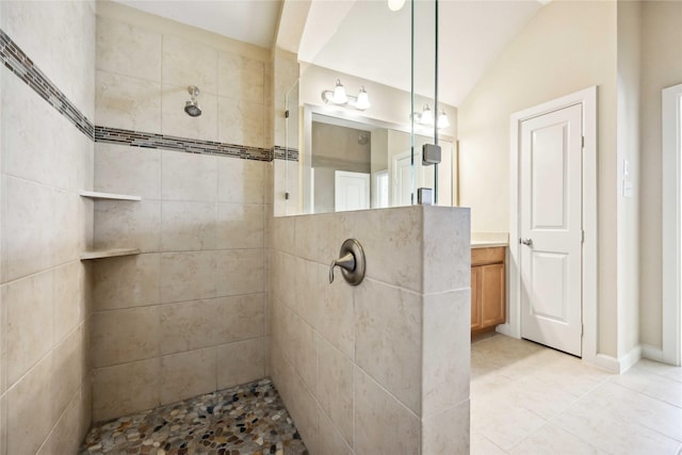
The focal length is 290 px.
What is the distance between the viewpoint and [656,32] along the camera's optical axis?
2.11m

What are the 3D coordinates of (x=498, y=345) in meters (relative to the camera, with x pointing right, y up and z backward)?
(1.33, -1.00, -2.43)

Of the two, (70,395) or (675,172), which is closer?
(70,395)

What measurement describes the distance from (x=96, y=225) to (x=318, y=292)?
1283 millimetres

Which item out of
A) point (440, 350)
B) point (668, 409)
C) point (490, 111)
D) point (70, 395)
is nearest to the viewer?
point (440, 350)

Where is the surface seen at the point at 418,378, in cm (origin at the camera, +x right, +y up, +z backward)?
(19, -37, -70)

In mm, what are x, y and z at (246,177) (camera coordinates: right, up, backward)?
(-633, 336, -1920)

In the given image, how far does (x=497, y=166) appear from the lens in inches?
109

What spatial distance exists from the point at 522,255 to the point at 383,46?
7.25ft

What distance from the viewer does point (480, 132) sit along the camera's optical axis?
9.55ft

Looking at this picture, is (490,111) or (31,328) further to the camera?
(490,111)

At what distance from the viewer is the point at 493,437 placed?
1391 mm

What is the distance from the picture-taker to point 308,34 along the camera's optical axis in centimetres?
186

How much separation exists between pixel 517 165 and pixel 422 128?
2.18 meters

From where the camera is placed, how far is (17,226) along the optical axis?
89cm

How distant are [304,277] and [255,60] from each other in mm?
1550

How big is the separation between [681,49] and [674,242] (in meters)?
1.36

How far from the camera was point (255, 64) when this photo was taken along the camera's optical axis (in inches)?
76.8

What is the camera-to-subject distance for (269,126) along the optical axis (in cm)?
198

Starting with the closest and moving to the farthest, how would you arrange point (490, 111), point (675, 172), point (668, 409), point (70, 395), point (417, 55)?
point (417, 55), point (70, 395), point (668, 409), point (675, 172), point (490, 111)

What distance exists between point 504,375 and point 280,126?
7.43 feet

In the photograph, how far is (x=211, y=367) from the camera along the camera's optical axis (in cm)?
183
